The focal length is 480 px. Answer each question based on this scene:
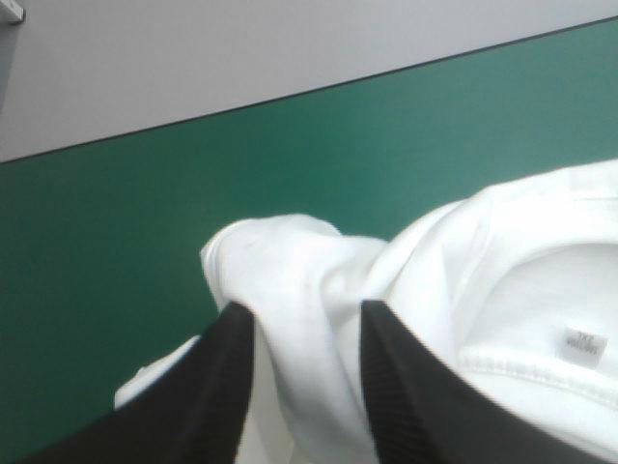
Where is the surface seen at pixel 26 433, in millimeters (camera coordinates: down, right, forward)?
(112, -138, 240)

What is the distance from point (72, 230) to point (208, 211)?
0.084 m

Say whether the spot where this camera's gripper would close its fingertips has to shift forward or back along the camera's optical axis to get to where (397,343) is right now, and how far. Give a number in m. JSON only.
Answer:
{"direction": "back", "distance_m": 0.027}

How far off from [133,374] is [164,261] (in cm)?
5.7

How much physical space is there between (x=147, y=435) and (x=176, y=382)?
0.052ft

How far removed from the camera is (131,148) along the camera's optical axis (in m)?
0.291

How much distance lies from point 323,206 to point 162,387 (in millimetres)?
173

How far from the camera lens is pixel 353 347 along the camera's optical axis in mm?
153

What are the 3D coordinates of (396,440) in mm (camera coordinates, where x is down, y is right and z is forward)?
(40, 16, 83)

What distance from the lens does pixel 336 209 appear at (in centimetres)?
24.3

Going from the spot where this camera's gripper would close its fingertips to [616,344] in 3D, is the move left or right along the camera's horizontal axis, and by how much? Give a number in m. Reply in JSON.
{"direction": "right", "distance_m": 0.121}

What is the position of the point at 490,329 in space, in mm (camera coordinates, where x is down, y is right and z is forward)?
(50, 77, 199)

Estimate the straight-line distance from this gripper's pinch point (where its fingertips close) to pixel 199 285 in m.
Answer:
0.138

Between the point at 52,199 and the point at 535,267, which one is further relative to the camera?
the point at 52,199

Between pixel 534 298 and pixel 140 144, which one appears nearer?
pixel 534 298

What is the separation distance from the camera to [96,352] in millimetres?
247

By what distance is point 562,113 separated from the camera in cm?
23.3

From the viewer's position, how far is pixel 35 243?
0.924ft

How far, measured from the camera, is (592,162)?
0.220 m

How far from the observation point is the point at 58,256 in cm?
27.4

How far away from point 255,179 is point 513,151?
132mm

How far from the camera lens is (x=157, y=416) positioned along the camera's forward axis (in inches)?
2.75

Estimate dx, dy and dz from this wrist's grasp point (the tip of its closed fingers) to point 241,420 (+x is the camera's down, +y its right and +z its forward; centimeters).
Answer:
(1.5, -1.5, -1.5)

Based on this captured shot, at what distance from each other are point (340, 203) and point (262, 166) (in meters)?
0.051
